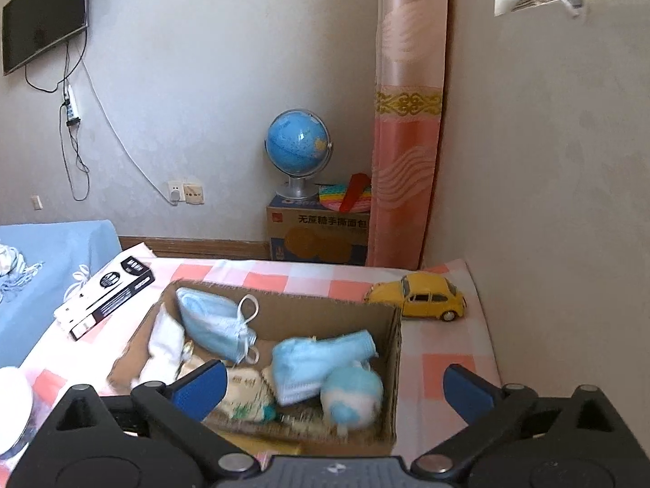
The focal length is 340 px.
Input: Would the lens need a longer focus distance for the yellow toy car located at x=421, y=297 than for the blue-and-white plush toy located at x=353, y=397?
1: yes
2: no
Output: 1: yes
Input: Would the yellow toy car located at x=421, y=297 have a bigger row number than the blue-and-white plush toy located at x=353, y=397 in an image array where row 0 is the top?
1: yes
2: no
Output: 2: no
Input: Making a collage where they overlap and the real depth order is kept, which of the blue-and-white plush toy located at x=353, y=397 or the yellow toy car located at x=421, y=297 goes behind?
1: the yellow toy car
2: the blue-and-white plush toy
Output: 1: the yellow toy car
